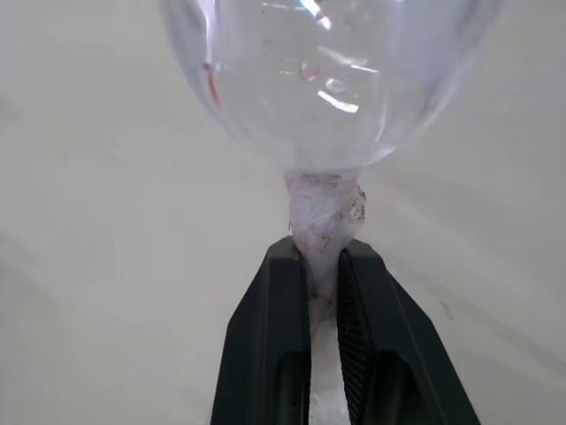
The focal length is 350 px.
**Question:** distance camera point (300,190)
A. 12 cm
B. 8 cm
**Answer:** B

**Question:** Given 5 cm, is point (343,261) nearer the camera than that?
A. Yes
B. No
**Answer:** B

**Question:** Estimate how far from the lens point (414,311) is.
A. 1 cm
B. 7 cm
C. 2 cm
D. 4 cm
**Answer:** B

